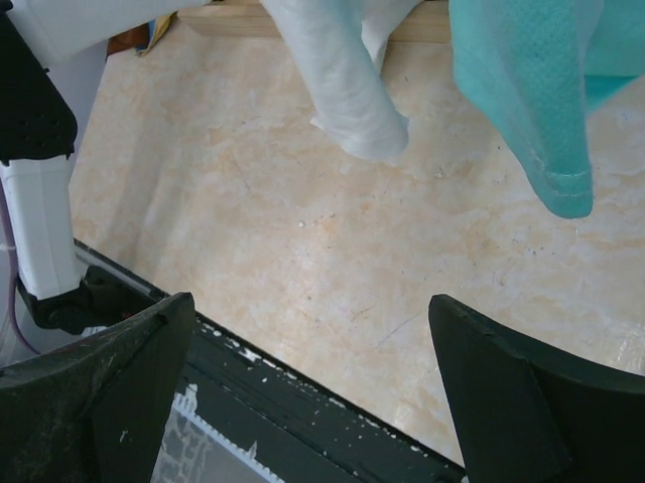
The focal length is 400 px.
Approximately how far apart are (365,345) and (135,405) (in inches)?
13.96

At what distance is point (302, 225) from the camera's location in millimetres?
489

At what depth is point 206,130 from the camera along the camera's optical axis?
584mm

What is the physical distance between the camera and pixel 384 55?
445mm

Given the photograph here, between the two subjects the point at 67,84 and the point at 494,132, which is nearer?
the point at 494,132

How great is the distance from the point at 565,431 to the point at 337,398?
40.2cm

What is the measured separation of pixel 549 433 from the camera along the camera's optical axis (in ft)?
0.246

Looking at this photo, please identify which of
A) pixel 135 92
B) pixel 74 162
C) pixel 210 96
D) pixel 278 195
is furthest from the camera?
pixel 74 162

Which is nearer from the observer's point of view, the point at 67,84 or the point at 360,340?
the point at 360,340

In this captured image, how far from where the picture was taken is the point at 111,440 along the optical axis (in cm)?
9.0

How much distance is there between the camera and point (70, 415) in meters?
0.076

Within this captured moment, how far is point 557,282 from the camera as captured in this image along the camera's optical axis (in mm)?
358

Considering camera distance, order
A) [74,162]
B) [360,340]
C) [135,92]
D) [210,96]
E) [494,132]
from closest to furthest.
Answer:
1. [494,132]
2. [360,340]
3. [210,96]
4. [135,92]
5. [74,162]

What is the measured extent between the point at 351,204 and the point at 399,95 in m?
0.136

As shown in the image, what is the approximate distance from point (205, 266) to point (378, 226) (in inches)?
10.20

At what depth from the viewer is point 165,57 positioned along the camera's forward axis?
0.642m

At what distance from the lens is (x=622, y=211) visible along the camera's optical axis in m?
0.341

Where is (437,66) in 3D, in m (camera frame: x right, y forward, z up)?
(0.127, 0.431, 0.196)

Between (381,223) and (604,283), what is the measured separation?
215 millimetres

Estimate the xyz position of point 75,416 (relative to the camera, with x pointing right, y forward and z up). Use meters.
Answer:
(-0.049, 0.078, -0.034)

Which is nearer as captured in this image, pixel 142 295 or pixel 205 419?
pixel 205 419

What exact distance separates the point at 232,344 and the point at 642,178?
47.4 cm

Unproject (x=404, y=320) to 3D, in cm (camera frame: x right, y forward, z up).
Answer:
(8.7, 41.9, -8.0)
